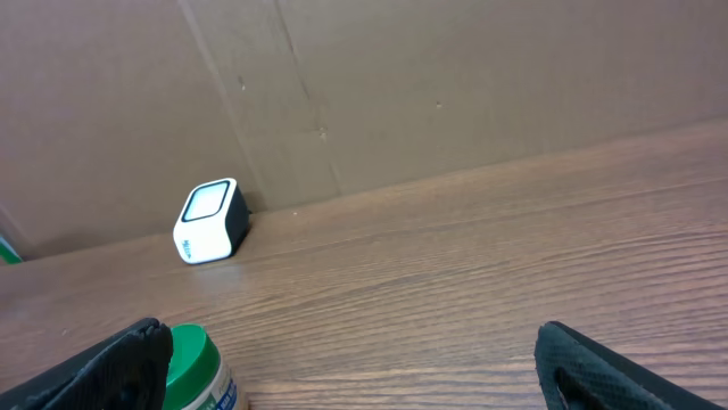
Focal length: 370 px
<question>Given 0.94 m, is pixel <651, 35> nearer the camera than that? Answer yes or no.</question>
<answer>yes</answer>
<question>When you look at this photo, can you tell me which of the two, pixel <559, 345> or pixel <418, 298>, is positioned farther away from the camera that took it?</question>
<answer>pixel <418, 298></answer>
<question>Can you tell me whether pixel <515, 68> or pixel <262, 156> is closer to the camera?</question>
<answer>pixel <515, 68></answer>
<question>The cardboard wall near <456, 92> — depth, in meters? A rough figure will do.</question>
<answer>0.56</answer>
